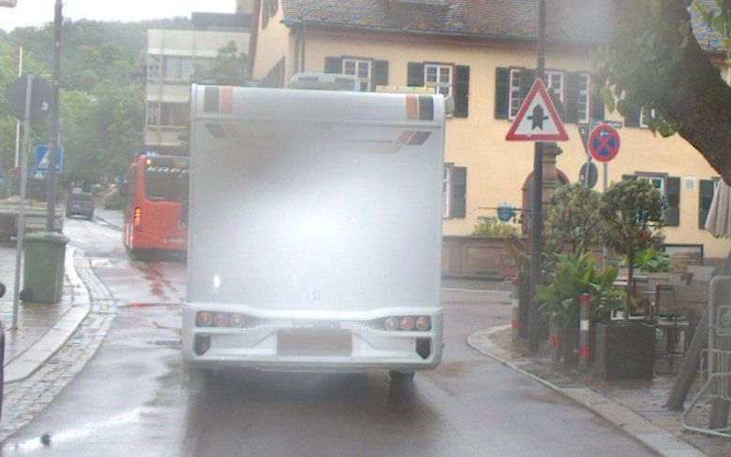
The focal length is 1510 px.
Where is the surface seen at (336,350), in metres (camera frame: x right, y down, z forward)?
(-0.23, 0.98, 12.71)

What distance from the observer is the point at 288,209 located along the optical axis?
12.7 m

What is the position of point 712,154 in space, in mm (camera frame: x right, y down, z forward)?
(2788, -564, 11959)

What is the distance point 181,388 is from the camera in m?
12.6

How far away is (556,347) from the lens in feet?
55.4

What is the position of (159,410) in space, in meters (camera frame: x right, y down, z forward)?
(-1.68, 1.42, 12.49)

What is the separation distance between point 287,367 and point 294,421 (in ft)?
1.42

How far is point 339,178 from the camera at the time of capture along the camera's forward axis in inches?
503

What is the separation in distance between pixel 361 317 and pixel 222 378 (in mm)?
1240

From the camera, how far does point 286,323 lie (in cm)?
1264

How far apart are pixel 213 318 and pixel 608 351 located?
4497mm

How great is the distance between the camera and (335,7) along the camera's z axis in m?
47.7

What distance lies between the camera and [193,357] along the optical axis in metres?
12.6

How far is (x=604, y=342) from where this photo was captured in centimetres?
1522

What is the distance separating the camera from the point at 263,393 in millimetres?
12620
